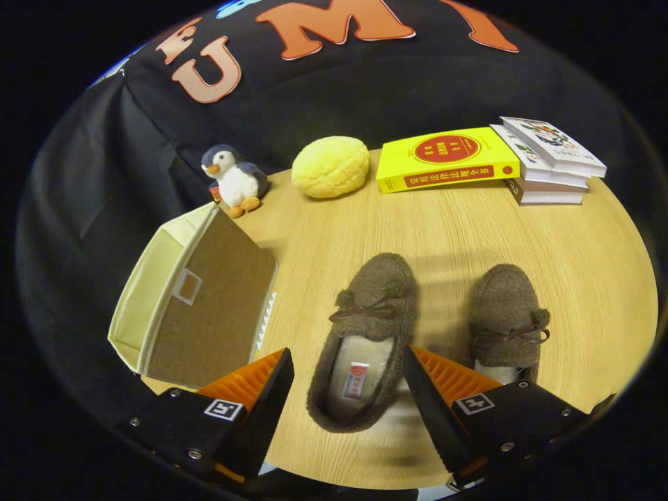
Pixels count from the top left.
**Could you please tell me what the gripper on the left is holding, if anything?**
It doesn't appear to be holding anything.

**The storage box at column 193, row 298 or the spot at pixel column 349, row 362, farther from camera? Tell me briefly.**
The storage box at column 193, row 298 lies farther out.

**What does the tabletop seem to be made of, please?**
Light-coloured wood, or a wood-look material.

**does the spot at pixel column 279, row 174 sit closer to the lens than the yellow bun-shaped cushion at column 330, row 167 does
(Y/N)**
N

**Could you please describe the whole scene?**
A wooden surface holds a pair of brown shoes with bows, an open box on its side, a penguin toy, a puffy yellow object and some stacked books. Two black and orange gripper parts reach in from the bottom, and a dark cloth with orange letters hangs behind.

